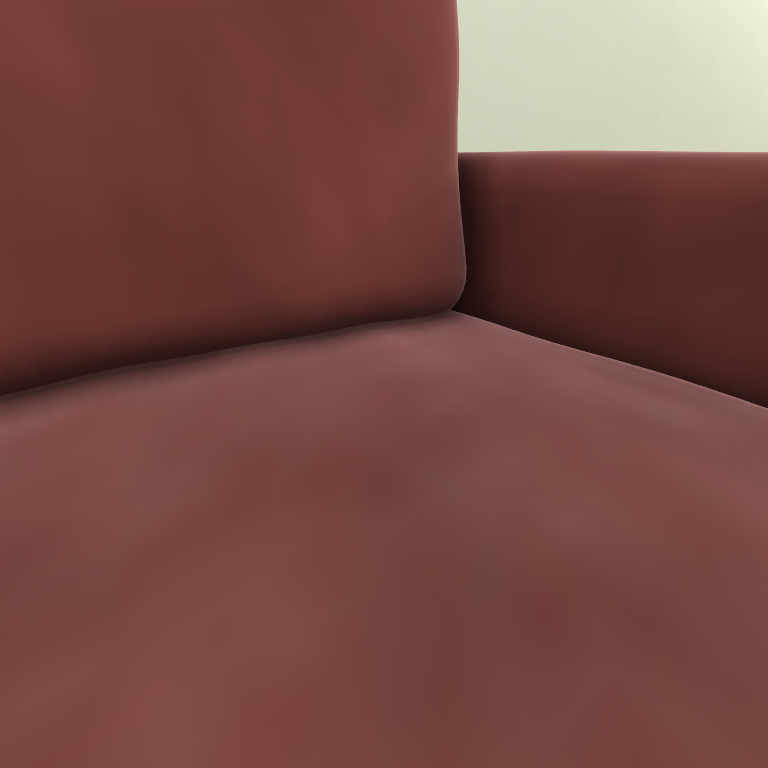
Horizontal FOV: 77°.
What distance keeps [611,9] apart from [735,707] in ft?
5.30

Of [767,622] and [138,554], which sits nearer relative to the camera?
[767,622]

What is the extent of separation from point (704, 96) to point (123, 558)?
2207 mm

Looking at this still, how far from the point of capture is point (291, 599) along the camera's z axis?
192 mm

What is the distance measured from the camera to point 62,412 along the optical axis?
31.9 cm

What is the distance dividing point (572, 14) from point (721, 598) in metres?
1.43

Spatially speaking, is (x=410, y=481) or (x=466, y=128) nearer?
(x=410, y=481)

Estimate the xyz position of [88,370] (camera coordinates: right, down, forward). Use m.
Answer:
(-0.226, -0.010, 0.370)

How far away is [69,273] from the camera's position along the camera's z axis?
32.8 cm

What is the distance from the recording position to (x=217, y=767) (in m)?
0.13

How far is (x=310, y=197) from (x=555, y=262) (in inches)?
10.16

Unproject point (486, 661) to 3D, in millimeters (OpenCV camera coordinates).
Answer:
(36, 97, 170)

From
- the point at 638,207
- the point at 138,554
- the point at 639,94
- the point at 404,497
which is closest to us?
the point at 138,554

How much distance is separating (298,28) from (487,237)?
11.16 inches

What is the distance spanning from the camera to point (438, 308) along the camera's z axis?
22.49 inches

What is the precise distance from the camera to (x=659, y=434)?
31.0 centimetres

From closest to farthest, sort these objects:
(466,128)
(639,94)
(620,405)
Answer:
(620,405), (466,128), (639,94)

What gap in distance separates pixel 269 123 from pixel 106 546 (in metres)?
0.33

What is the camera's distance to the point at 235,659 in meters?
0.17

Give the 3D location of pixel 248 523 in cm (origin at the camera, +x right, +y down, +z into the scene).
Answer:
(-6.5, 6.7, 23.3)

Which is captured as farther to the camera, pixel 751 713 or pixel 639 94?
pixel 639 94

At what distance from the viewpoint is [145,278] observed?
35.7 cm

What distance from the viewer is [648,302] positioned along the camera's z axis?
1.447ft
